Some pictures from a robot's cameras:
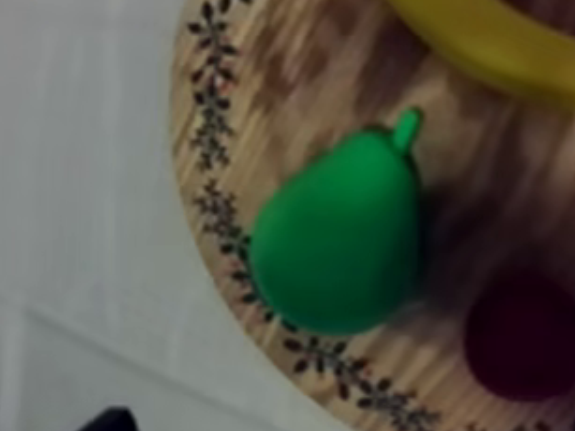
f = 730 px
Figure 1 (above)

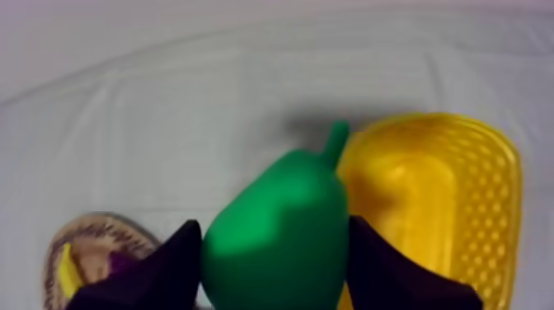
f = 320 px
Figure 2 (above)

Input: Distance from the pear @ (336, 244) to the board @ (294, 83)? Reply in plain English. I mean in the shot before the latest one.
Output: Measured in 3D, the distance from the board @ (294, 83) to the pear @ (336, 244) is 3.4 in.
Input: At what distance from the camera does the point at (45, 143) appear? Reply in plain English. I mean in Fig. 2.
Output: The point at (45, 143) is at a depth of 17.5 in.
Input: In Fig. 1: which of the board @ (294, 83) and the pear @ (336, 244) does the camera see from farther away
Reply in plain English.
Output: Looking at the board @ (294, 83) and the pear @ (336, 244), the one further back is the board.
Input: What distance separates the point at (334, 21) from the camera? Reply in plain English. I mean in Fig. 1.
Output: The point at (334, 21) has a depth from the camera of 12.2 in.
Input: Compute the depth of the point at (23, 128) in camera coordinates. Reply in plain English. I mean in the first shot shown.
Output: Looking through the camera, the point at (23, 128) is about 15.9 in away.
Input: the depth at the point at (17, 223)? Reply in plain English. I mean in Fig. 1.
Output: The point at (17, 223) is at a depth of 16.2 in.
